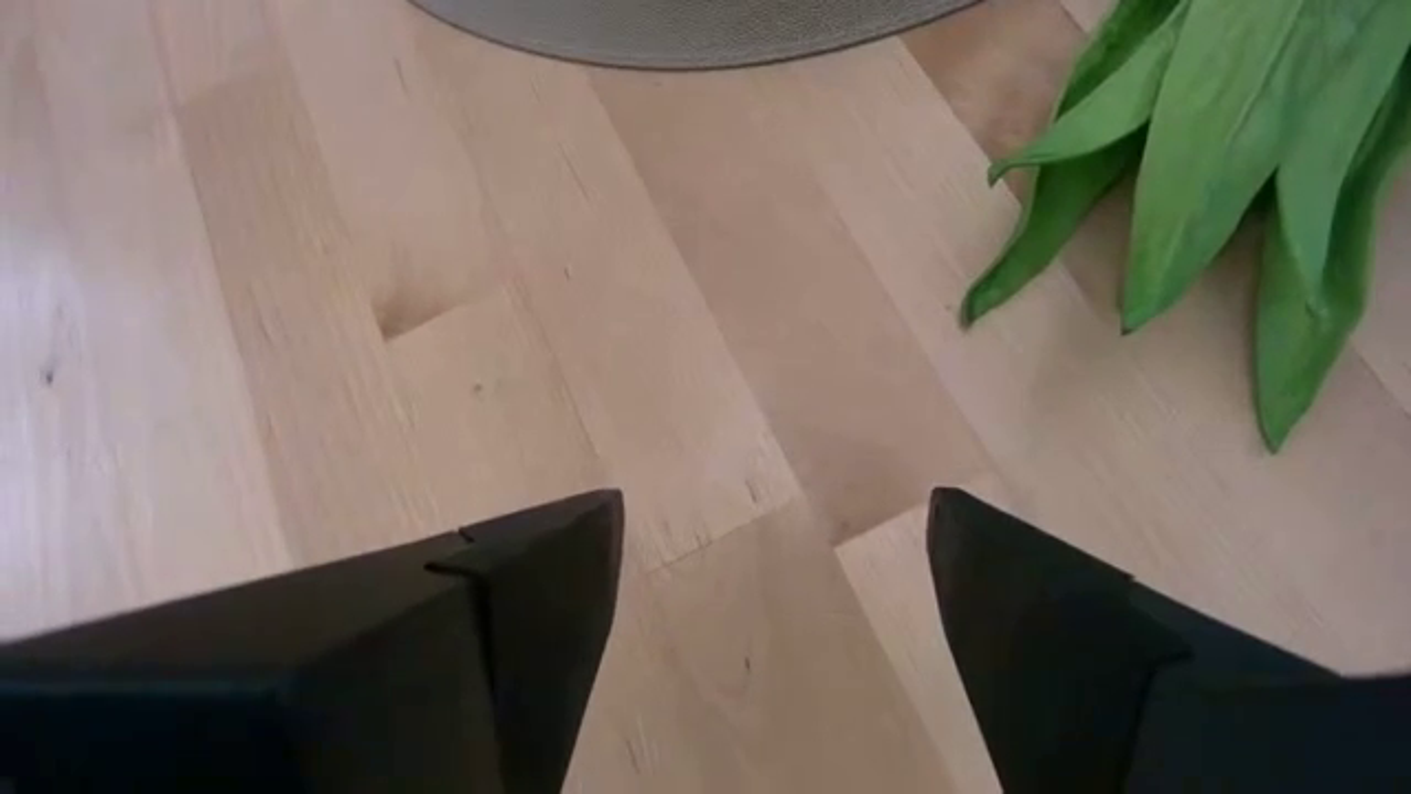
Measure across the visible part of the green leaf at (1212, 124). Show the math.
Physical size: about 3.2 cm
Opposite edges: (1162, 87), (1274, 170)
Size in pixels = sqrt((1274 - 1162)^2 + (170 - 87)^2) = 139 px
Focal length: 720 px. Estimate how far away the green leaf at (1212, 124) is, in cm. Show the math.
Depth = focal length * physical size / size in pixels = 720 * 3.2 / 139 = 16.6 cm
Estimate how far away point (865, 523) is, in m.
0.19
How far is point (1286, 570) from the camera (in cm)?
17.0
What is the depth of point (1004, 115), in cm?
21.6
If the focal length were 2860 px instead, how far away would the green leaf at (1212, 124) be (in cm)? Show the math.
Depth = focal length * physical size / size in pixels = 2860 * 3.2 / 139 = 65.8 cm
